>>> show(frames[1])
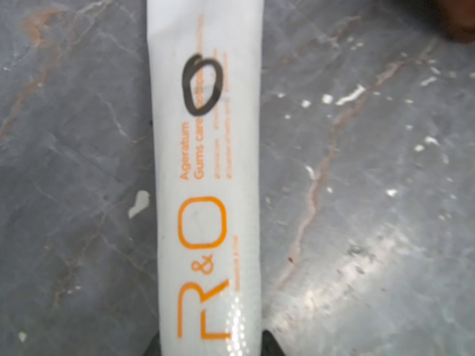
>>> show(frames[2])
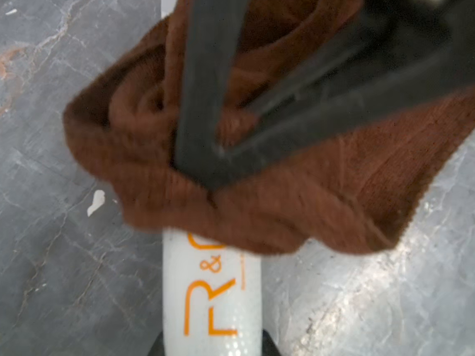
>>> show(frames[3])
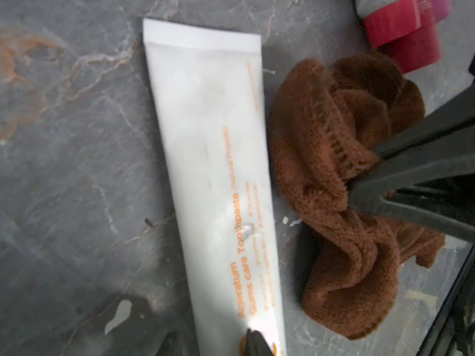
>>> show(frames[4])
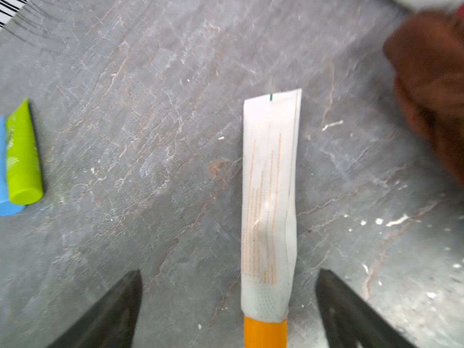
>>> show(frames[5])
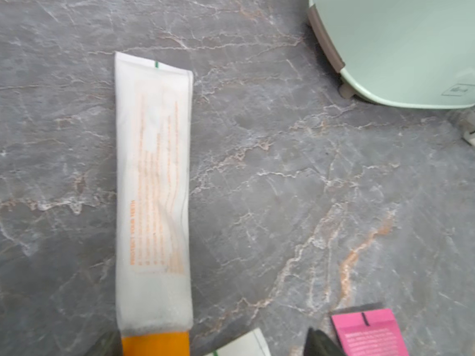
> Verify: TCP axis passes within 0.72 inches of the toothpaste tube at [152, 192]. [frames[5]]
Nope.
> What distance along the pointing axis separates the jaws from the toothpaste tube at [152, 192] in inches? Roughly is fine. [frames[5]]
2
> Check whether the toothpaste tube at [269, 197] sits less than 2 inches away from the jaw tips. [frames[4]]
Nope.
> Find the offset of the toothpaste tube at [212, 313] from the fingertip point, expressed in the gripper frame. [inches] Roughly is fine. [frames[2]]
0 right, 1 up and 0 back
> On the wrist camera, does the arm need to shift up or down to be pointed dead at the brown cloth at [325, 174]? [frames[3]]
up
